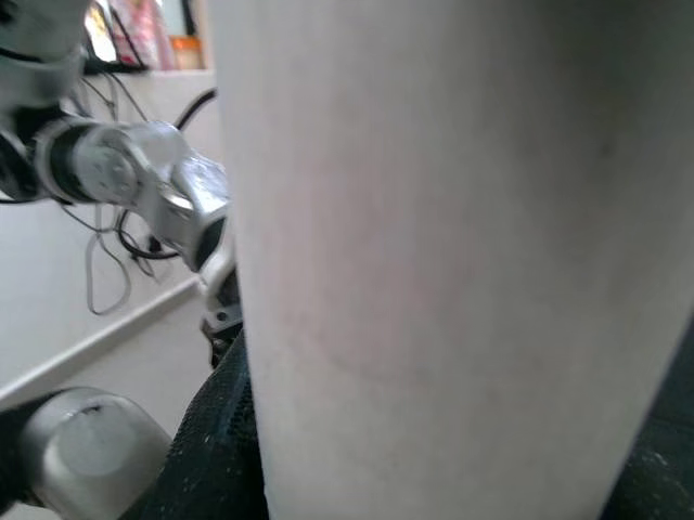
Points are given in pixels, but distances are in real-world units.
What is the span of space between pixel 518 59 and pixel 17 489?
370 millimetres

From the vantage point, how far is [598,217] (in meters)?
0.046

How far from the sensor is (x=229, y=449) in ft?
0.211

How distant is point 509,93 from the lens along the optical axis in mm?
42

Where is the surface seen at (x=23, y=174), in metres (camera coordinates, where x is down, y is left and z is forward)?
(-0.062, 0.249, 0.336)

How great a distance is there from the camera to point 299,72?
4.6 centimetres

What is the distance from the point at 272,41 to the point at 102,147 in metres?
0.291

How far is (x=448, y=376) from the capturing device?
5.3 centimetres

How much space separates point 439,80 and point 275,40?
0.69 inches

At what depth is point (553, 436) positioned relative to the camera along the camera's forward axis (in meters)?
0.056

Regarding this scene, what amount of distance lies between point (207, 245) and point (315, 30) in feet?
0.740

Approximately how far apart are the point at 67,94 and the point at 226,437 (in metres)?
0.360

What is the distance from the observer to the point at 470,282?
4.9 cm

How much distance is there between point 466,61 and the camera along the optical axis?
4.1 centimetres

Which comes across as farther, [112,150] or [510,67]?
[112,150]

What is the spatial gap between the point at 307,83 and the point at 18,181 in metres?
0.389

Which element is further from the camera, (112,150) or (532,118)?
(112,150)

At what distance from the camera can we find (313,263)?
52 mm

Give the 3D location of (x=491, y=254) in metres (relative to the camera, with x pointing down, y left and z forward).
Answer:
(0.000, -0.016, 0.047)

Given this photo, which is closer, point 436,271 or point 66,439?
point 436,271

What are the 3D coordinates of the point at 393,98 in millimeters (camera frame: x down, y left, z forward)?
(-16, -5, 44)
